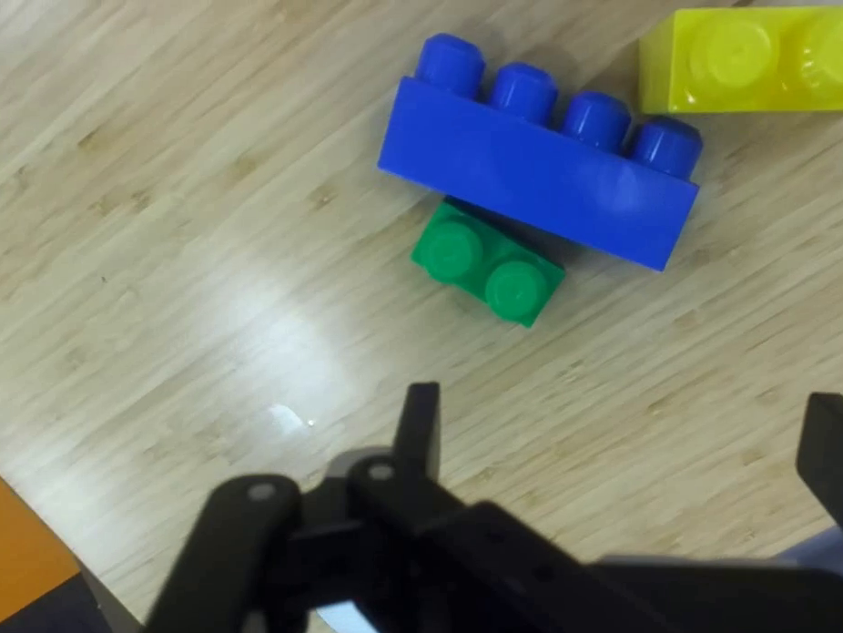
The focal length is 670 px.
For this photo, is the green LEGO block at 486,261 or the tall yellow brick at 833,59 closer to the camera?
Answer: The tall yellow brick.
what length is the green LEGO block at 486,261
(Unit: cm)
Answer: About 5.8 centimetres.
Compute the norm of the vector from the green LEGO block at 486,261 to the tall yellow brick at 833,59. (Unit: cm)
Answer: About 14.7 centimetres.
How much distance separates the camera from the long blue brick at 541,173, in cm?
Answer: About 26.5 centimetres.
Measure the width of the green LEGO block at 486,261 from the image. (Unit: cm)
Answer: About 2.9 centimetres.
